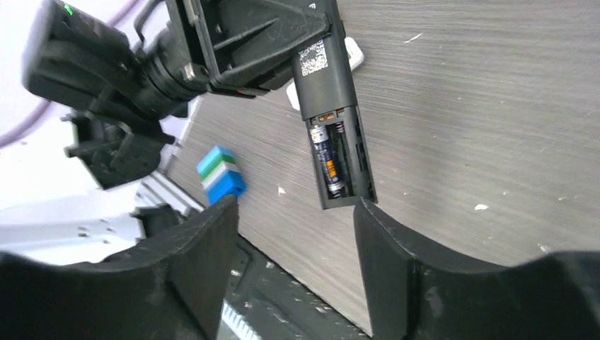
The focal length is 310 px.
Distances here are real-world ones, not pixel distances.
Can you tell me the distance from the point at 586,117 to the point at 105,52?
43.3 cm

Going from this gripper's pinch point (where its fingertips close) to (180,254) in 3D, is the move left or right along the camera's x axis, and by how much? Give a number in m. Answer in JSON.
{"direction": "left", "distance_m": 0.029}

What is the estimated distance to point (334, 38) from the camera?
18.3 centimetres

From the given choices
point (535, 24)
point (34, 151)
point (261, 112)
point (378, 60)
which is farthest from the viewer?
point (261, 112)

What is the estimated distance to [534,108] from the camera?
0.319 meters

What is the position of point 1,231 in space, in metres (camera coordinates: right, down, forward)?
(-0.330, 0.066, 0.334)

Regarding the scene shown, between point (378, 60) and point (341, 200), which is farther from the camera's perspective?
point (378, 60)

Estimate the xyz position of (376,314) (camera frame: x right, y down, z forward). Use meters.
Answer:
(0.027, 0.052, 0.112)

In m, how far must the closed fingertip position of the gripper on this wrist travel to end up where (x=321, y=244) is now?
0.293

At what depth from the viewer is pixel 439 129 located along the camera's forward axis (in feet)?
1.214

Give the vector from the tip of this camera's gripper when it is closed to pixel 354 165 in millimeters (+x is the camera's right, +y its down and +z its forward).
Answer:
(35, -20, 35)

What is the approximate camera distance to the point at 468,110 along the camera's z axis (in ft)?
1.168

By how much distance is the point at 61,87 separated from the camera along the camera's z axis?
0.759 ft

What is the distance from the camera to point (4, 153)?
0.898 ft

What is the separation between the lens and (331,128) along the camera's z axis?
0.190 meters

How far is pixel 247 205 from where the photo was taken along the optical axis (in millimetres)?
528

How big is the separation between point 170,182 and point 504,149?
0.619 meters

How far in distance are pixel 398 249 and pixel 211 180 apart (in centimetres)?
49.8

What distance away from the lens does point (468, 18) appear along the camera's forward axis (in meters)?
0.379

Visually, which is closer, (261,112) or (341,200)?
(341,200)

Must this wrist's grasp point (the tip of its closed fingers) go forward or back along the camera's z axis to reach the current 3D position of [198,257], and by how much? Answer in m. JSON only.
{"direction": "back", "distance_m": 0.054}

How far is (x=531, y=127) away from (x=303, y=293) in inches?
13.38

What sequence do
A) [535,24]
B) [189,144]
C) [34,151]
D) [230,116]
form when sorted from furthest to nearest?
[189,144], [230,116], [535,24], [34,151]

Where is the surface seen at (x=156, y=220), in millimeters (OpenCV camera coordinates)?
(-210, 72, 442)

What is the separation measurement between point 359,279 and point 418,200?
4.91 inches

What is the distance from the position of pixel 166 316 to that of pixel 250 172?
47.2 centimetres

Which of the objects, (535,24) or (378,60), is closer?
(535,24)
